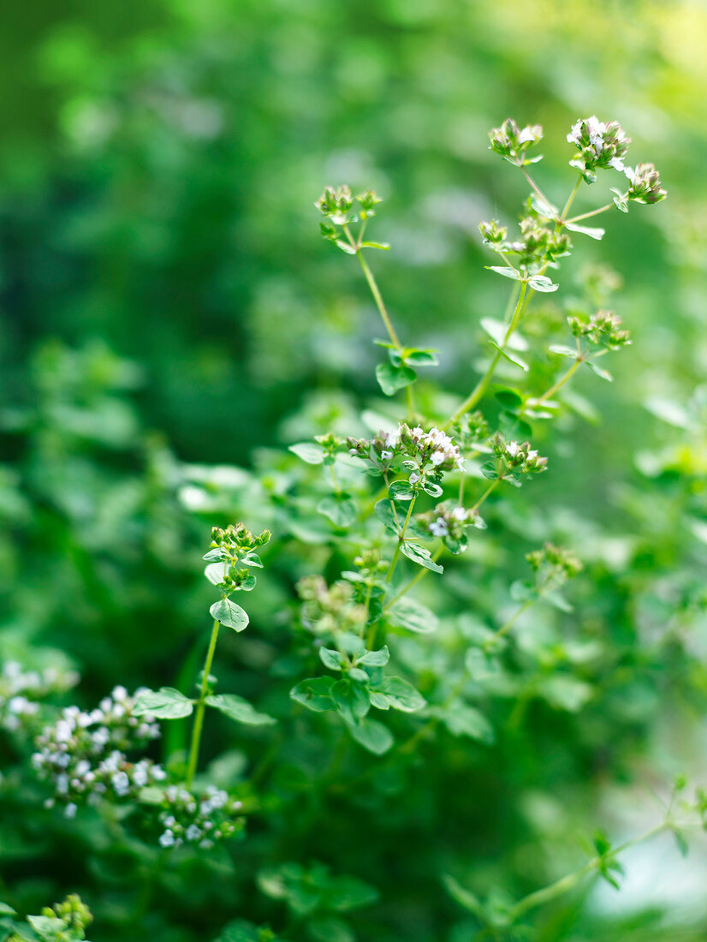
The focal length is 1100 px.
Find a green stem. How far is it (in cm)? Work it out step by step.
Position in the image: (200, 707)
Opposite edges: (187, 787), (216, 621)
Apparent size = √((216 - 187)² + (787 - 621)²) = 169 px
Real size ≈ 3.8 cm
Distance from the camera = focal length · real size / apparent size = 1100 · 3.8 / 169 = 24.7 cm
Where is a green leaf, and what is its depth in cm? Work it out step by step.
Position in the image: (239, 709)
Opposite edges: (206, 697), (276, 722)
Apparent size = √((276 - 206)² + (722 - 697)²) = 74 px
Real size ≈ 1.6 cm
Distance from the camera = focal length · real size / apparent size = 1100 · 1.6 / 74 = 23.8 cm
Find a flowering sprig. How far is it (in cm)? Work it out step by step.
Position in the image: (97, 754)
Opposite edges: (47, 780), (154, 723)
Apparent size = √((154 - 47)² + (780 - 723)²) = 121 px
Real size ≈ 2.8 cm
Distance from the camera = focal length · real size / apparent size = 1100 · 2.8 / 121 = 25.5 cm
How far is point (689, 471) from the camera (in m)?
0.313
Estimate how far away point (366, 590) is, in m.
0.238
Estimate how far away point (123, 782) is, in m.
0.243
